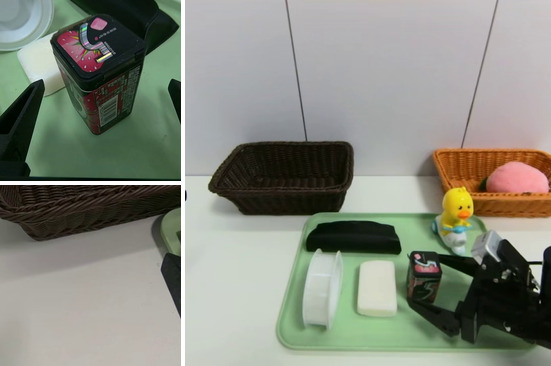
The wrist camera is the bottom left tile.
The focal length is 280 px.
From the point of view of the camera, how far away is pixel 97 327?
0.329 meters

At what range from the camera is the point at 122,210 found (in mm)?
354

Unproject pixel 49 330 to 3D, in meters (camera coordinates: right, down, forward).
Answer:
(-0.047, 0.063, 0.324)

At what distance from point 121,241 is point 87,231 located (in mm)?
46

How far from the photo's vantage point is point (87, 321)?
33.1cm

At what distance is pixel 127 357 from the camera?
0.316 meters

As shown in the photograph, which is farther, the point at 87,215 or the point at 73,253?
the point at 73,253

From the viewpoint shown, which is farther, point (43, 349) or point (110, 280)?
point (110, 280)

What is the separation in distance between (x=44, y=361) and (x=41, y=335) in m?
0.030

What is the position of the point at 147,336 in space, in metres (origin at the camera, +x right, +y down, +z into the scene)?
(0.059, 0.066, 0.328)

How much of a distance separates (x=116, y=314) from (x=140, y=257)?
8.3 cm

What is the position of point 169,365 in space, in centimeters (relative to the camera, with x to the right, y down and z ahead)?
(7.9, 9.2, 31.5)

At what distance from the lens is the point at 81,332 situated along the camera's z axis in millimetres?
325

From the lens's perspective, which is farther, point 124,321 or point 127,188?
point 124,321

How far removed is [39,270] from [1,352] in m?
0.113

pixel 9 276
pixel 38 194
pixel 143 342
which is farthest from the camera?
pixel 38 194

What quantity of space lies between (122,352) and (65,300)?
0.086 meters

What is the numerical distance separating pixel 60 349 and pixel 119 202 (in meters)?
0.170

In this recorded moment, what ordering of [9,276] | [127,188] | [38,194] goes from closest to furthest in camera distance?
[127,188] < [9,276] < [38,194]

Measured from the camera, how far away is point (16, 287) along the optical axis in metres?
0.347

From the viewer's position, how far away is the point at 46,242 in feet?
1.249

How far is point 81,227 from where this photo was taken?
1.223ft

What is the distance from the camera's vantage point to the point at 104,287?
1.158ft
